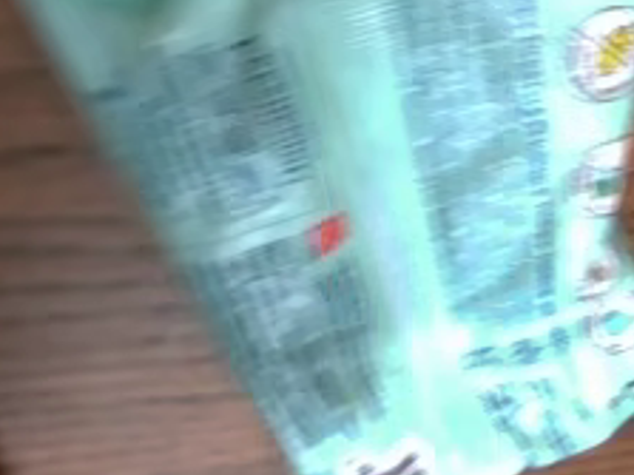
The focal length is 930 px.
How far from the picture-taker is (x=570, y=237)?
0.468 ft

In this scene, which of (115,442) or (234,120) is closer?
(234,120)

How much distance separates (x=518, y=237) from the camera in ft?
0.46

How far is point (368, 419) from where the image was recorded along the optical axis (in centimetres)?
15.3

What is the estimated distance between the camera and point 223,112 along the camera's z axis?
0.12m

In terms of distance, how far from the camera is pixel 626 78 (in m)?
0.13

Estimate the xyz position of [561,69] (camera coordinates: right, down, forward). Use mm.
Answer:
(34, -24, 126)

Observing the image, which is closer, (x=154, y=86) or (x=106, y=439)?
(x=154, y=86)

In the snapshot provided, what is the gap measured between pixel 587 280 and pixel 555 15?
4.7cm

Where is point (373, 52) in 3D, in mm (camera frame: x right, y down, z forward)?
(7, -23, 118)

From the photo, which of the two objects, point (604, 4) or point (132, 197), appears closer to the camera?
point (604, 4)

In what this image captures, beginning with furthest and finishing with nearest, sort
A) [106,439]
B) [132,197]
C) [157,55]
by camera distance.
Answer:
[106,439] > [132,197] > [157,55]

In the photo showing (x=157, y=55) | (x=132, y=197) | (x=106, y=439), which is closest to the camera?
(x=157, y=55)

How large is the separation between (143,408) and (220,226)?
0.06 metres

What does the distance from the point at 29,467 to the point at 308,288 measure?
6.9 cm

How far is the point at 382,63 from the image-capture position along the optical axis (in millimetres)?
119

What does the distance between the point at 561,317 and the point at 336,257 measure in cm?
4.3

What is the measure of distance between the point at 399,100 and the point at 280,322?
3.8cm

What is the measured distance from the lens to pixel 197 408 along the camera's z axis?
174mm

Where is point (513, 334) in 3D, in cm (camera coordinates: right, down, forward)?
(3.3, 1.6, 15.1)

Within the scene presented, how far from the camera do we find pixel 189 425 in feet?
0.57

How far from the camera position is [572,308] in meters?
0.15

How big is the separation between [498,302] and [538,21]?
0.05 meters
